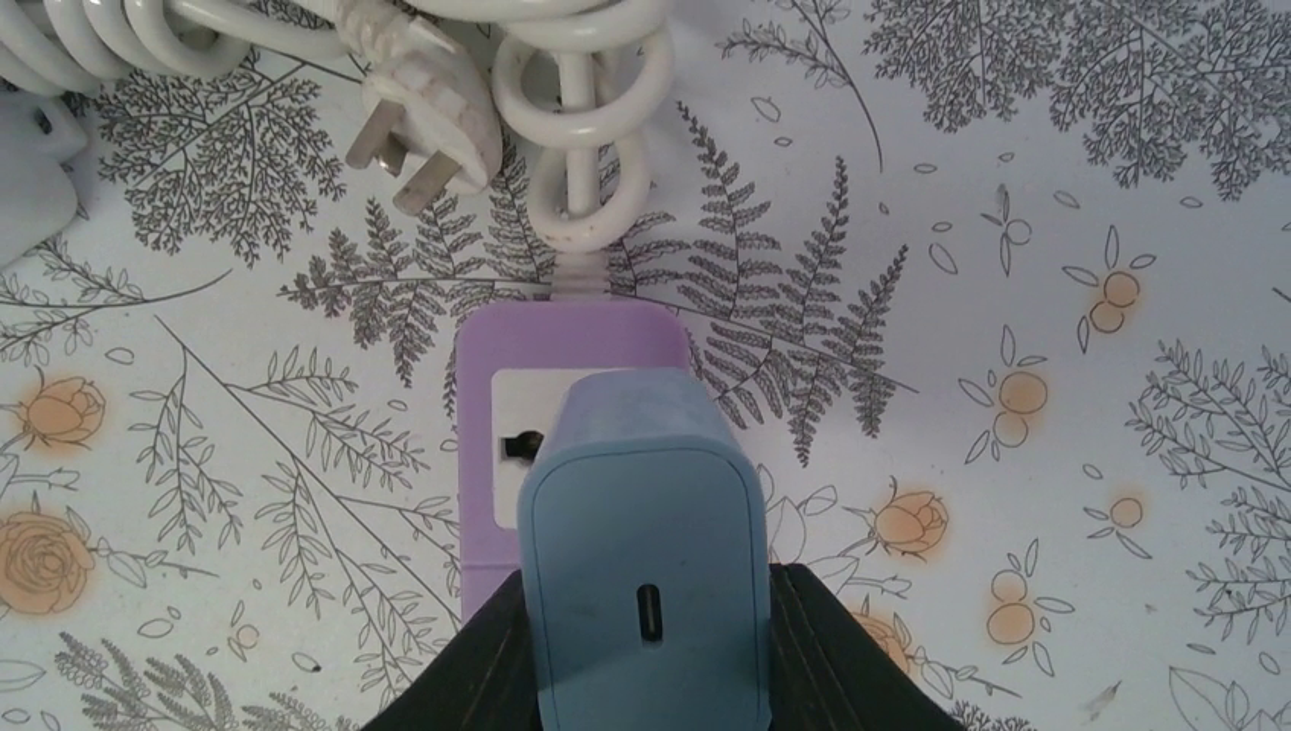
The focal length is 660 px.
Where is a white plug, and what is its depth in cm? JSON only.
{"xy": [428, 99], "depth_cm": 13.9}
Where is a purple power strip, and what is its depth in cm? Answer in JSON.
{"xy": [585, 334], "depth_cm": 13.6}
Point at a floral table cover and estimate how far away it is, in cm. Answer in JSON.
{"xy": [956, 244], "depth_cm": 16.8}
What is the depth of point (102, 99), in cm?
16.1
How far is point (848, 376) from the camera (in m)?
0.169
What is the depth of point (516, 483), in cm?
13.7
